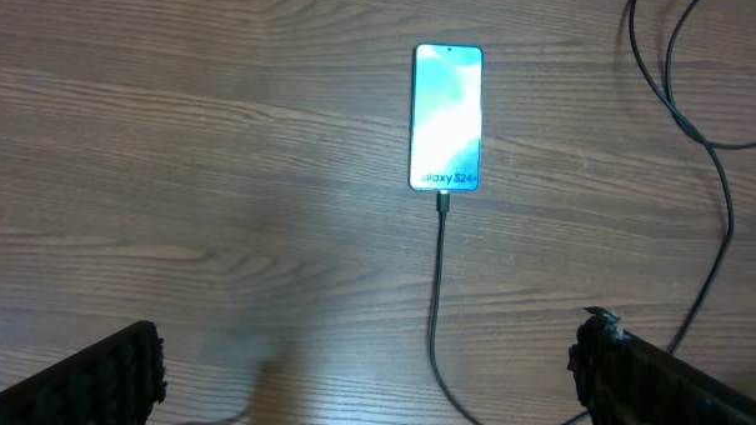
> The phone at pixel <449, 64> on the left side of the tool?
No
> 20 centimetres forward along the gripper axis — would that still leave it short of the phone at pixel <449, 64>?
Yes
